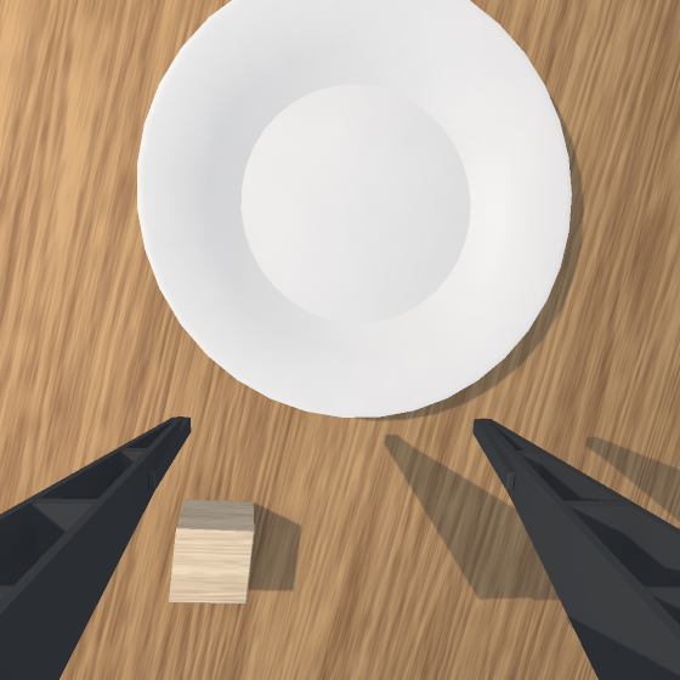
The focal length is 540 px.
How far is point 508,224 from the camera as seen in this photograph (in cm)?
26.7

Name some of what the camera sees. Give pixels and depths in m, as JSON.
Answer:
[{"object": "plate", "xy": [353, 198], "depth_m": 0.260}, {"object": "cube", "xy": [213, 551], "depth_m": 0.237}]

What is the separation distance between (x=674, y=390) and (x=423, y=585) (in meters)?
0.178

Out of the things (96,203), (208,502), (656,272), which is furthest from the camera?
(656,272)

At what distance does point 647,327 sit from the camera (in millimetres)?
299

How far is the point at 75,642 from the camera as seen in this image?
0.087m

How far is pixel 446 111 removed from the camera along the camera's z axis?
26.1 cm

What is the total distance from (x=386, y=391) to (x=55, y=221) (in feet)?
0.553

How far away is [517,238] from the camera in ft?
0.871

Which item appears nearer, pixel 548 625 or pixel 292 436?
pixel 292 436

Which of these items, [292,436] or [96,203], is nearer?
[96,203]

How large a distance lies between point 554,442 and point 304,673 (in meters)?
0.181

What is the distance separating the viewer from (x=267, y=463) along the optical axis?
271mm

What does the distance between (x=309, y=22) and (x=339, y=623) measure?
293 mm

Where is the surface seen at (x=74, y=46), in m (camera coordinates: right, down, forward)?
(-0.116, -0.128, 0.236)

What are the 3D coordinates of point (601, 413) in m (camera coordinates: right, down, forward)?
(0.144, 0.041, 0.300)

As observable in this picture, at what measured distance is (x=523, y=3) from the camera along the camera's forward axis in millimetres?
268

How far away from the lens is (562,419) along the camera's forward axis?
0.296 meters
